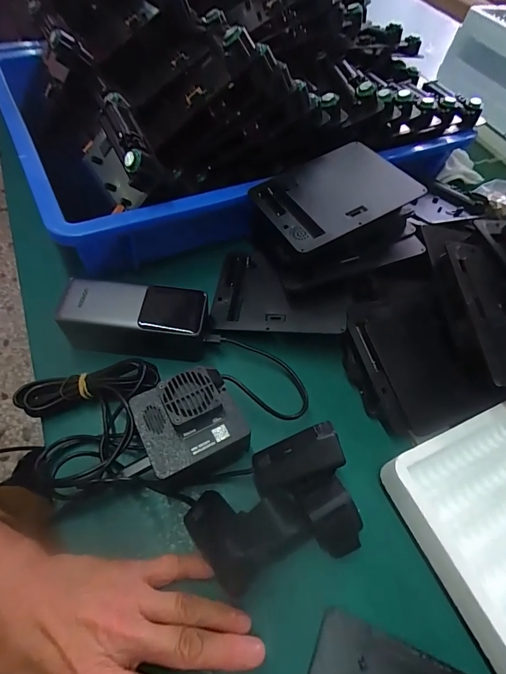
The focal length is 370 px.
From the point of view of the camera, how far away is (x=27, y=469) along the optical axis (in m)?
0.508

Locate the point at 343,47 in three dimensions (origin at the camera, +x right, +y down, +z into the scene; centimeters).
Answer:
(12.0, -38.2, 48.9)

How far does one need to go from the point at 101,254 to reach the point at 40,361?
12.9 cm

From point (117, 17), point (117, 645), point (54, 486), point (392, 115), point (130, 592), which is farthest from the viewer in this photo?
point (117, 17)

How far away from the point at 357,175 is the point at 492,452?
0.282 metres

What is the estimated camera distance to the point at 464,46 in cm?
67.0

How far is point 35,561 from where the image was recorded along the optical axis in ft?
0.821

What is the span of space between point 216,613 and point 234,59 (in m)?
0.424

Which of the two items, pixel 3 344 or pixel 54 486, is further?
pixel 3 344

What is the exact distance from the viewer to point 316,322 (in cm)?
35.6

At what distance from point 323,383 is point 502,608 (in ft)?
0.682

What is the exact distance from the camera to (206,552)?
0.880ft

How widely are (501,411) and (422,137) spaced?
36.0 cm

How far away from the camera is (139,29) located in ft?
1.465

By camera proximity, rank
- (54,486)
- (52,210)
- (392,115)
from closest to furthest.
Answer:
1. (54,486)
2. (52,210)
3. (392,115)

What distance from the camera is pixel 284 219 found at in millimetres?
343

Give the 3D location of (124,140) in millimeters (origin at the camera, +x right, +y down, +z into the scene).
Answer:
(-119, -182, 343)

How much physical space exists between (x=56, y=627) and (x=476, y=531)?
29.3 centimetres

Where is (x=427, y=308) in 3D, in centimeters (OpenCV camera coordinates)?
(16.1, -2.6, 34.1)

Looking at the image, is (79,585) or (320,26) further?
(320,26)

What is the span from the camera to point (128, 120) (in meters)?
0.350

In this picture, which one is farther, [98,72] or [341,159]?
[98,72]

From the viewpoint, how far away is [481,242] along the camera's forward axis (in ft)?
1.193
